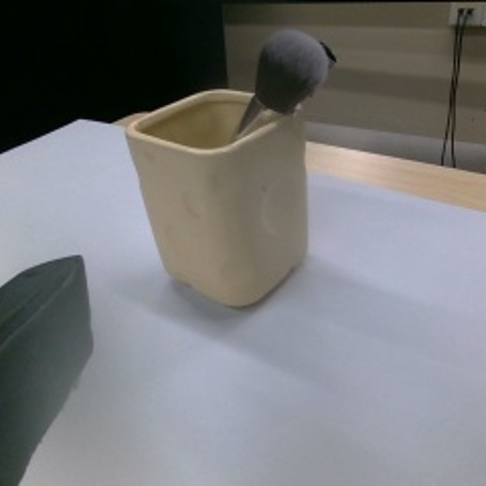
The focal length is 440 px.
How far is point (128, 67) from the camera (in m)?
1.052
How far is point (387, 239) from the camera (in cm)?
31.6
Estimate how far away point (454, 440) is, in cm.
19.4
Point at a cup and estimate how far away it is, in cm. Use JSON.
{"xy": [223, 197], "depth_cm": 22.2}
